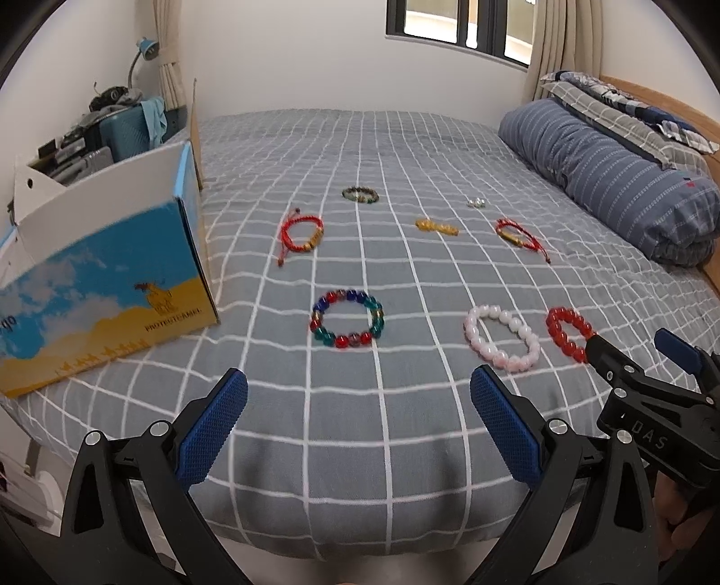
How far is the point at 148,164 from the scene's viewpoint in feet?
0.85

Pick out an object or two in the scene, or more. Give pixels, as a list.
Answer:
- open box (107, 269)

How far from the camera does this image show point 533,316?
23.9cm

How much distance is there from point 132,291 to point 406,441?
216 mm

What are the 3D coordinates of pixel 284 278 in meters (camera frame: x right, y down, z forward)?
(-0.071, -0.017, 0.260)

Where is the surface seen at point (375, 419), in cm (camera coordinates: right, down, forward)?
(1.1, 7.7, 16.1)

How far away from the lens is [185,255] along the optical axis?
0.17 meters

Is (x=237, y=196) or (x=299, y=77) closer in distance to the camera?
(x=237, y=196)

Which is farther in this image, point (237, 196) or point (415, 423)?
point (237, 196)

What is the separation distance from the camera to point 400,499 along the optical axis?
127mm

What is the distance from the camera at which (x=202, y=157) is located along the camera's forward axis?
0.68m

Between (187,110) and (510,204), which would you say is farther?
(187,110)

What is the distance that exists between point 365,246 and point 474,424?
214 mm

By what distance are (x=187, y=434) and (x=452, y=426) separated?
14.8 cm

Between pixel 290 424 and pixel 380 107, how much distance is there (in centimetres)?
129.0

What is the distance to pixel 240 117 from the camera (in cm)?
96.5

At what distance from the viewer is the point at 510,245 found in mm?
333

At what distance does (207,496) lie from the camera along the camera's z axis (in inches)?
4.63
